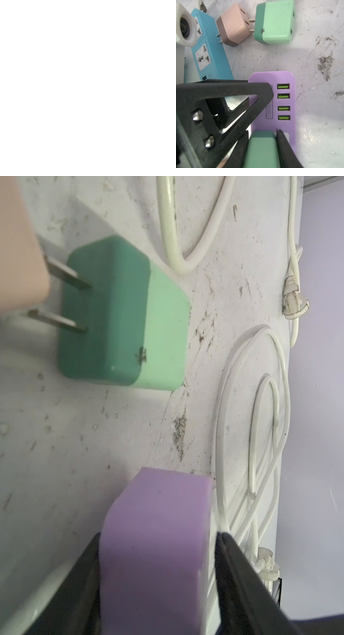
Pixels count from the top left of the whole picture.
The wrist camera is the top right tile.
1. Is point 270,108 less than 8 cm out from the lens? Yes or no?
No.
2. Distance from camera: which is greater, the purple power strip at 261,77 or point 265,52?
Point 265,52.
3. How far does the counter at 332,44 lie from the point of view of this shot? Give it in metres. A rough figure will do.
~0.11 m.
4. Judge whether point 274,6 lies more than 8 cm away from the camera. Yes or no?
Yes.
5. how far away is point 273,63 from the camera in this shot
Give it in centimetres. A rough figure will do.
~14 cm.
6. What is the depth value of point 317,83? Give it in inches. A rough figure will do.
~5 in.
